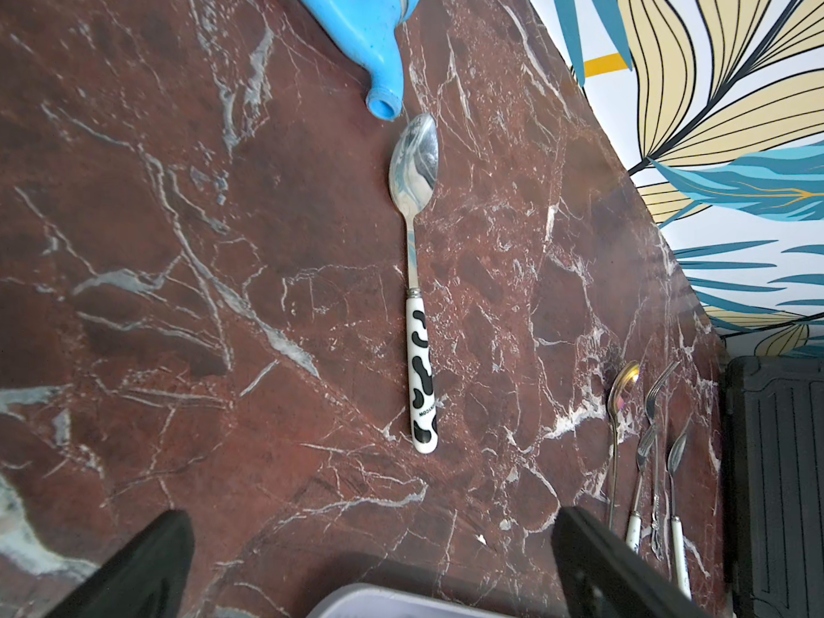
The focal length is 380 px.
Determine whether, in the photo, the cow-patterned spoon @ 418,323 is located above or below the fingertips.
Above
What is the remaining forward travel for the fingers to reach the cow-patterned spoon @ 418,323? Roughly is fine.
Roughly 5 inches
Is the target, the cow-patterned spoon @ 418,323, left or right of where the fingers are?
Right
